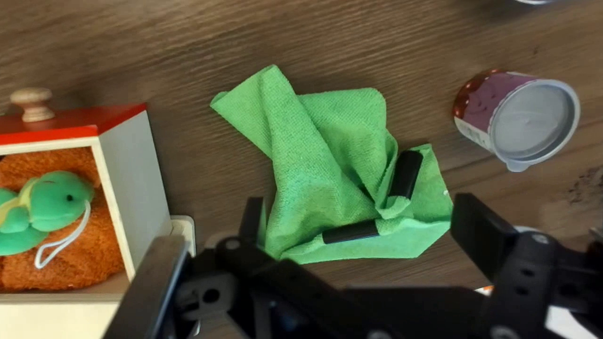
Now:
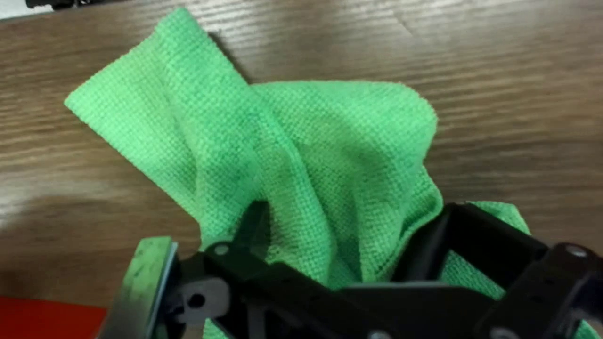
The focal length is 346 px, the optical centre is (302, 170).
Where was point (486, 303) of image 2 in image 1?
on the gripper
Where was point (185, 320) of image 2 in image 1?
on the gripper
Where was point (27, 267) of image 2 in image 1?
[87, 90]
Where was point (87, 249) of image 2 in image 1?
[122, 69]
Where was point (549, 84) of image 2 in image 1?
out of view
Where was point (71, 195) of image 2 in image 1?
[101, 33]
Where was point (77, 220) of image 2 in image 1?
[110, 50]
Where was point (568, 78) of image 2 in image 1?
out of view
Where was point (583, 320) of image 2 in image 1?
on the gripper
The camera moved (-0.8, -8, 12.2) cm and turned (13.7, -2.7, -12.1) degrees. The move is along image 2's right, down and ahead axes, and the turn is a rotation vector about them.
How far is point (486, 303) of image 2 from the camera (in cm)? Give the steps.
Match in image 1: it moves with the camera, so can't triangulate
Depth by eye: about 7.7 cm
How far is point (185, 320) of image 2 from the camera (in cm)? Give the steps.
Match in image 1: it moves with the camera, so can't triangulate
Depth by eye: about 11.0 cm
